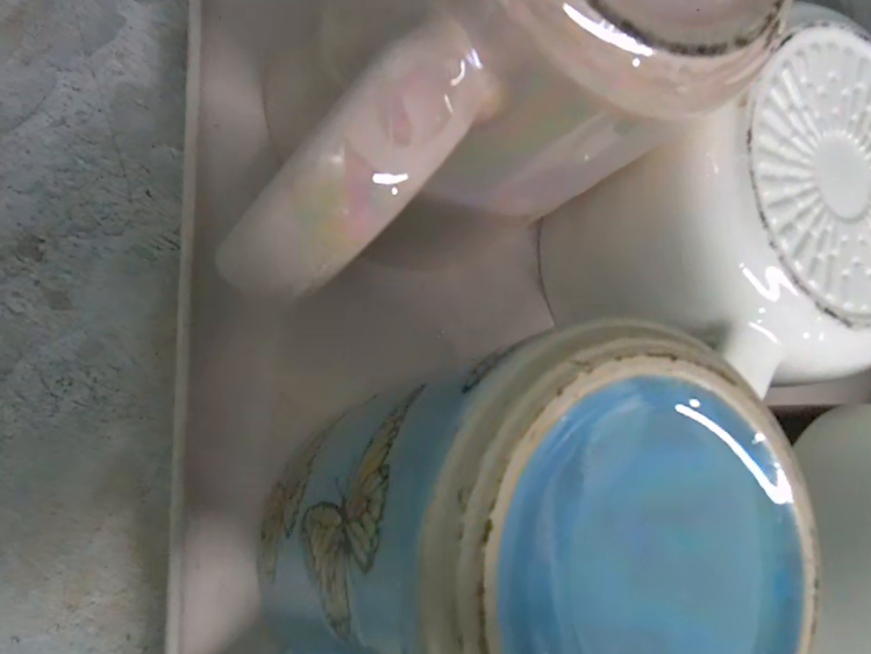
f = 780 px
Need the handle at (393, 129)'s length.
1. 93mm 2. 60mm
2
Checking: how far is the blue mug from my camera right now?
1. 246mm 2. 113mm
2
how far away is the handle at (393, 129) from the camera in this shot
1. 85mm 2. 133mm
2
